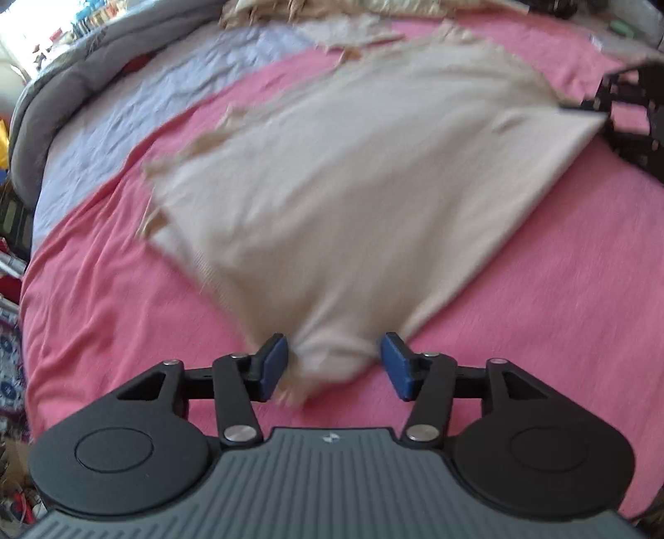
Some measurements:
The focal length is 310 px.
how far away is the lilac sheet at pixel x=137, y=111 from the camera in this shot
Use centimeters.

38.9 cm

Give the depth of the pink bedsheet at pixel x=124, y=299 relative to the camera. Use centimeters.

19.9 cm

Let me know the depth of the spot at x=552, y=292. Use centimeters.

14.2 cm

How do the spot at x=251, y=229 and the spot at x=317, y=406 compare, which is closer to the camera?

the spot at x=317, y=406

